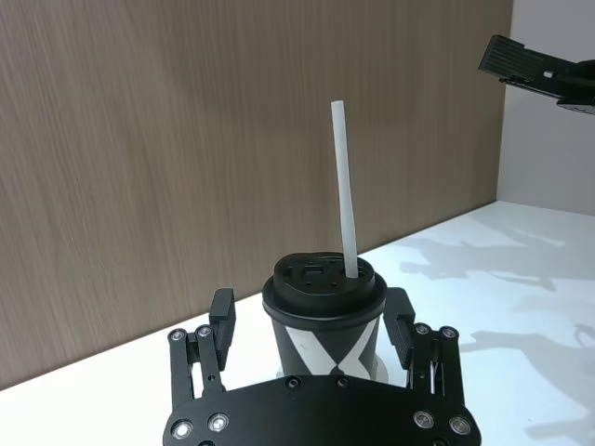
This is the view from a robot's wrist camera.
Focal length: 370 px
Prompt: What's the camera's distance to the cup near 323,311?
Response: around 23.0 centimeters

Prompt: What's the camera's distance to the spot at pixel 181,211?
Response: around 37.8 centimeters

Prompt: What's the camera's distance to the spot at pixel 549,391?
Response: around 28.4 centimeters

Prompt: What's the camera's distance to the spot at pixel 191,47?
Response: around 34.3 centimeters

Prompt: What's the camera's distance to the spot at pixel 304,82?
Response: around 42.6 centimeters

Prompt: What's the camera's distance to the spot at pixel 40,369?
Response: around 33.9 centimeters

